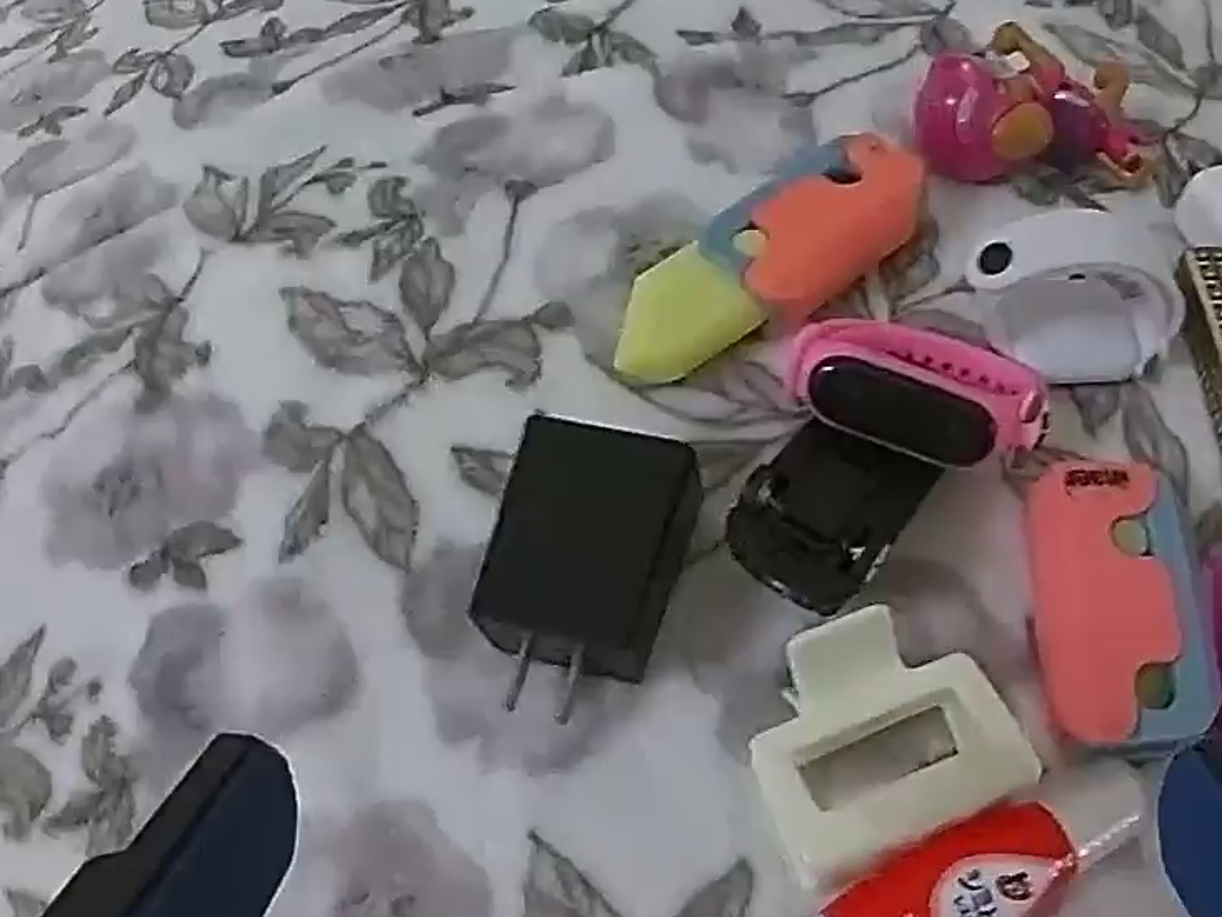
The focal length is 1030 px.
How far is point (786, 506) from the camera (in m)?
0.228
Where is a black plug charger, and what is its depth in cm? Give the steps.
Location: (600, 506)
Endpoints: (489, 542), (669, 598)
Span in pixels = √((669 - 489)² + (598 - 542)²) = 189 px
Actual span ≈ 4.3 cm
Distance from the camera = focal length · actual span / span in pixels = 1030 · 4.3 / 189 = 23.4 cm
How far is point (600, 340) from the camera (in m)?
0.290
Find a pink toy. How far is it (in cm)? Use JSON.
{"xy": [989, 115], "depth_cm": 29.5}
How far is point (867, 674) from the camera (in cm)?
21.2
